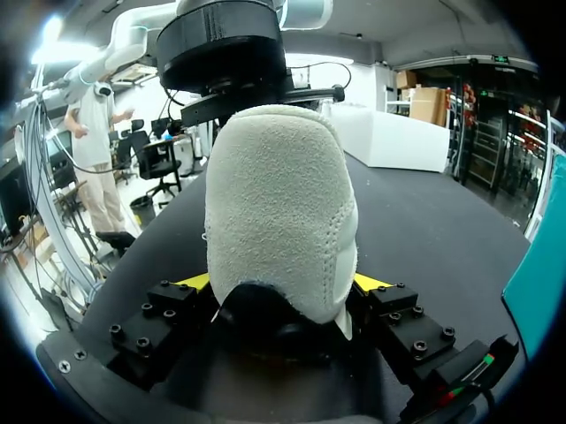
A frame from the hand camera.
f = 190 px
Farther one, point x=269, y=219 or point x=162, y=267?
point x=162, y=267
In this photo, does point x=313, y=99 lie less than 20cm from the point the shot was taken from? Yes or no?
yes
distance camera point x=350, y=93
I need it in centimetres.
388.3cm
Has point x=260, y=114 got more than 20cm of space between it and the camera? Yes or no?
no
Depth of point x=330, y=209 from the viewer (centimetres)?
6.5cm
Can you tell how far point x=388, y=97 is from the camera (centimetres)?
380.5cm
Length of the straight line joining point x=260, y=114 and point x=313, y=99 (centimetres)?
8.8cm
